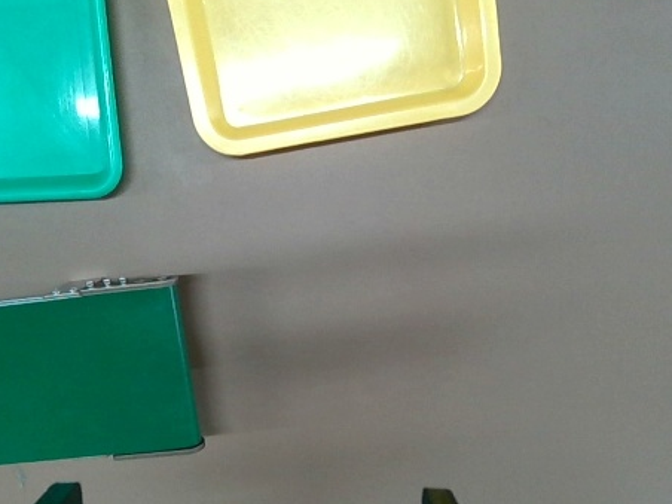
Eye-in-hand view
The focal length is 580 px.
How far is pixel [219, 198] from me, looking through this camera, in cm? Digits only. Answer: 53.3
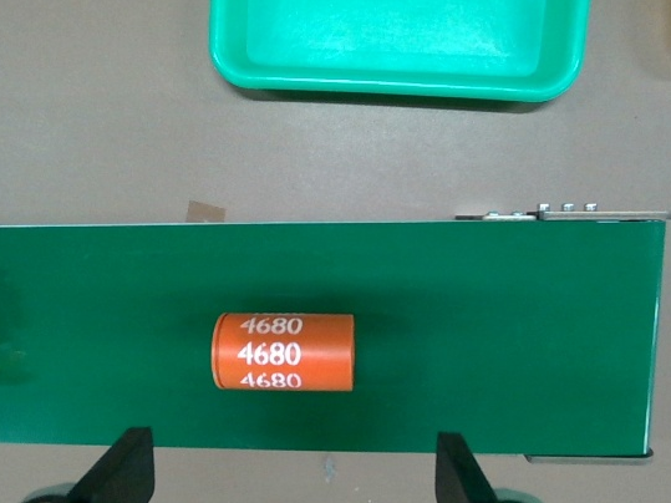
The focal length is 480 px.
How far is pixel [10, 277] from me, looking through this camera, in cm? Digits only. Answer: 30.4
